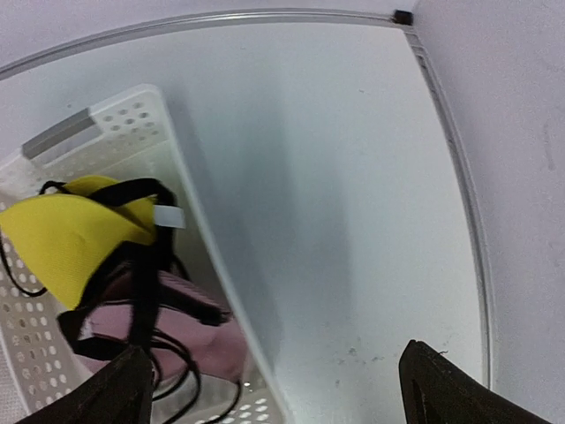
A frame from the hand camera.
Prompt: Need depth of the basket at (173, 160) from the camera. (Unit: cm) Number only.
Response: 29.1

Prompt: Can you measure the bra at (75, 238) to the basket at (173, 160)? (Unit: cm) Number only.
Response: 12.5

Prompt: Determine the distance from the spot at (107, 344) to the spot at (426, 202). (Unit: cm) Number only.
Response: 32.4

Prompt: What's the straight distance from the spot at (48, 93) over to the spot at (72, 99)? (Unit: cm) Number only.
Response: 5.6

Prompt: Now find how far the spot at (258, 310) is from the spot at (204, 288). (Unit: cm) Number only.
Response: 5.3

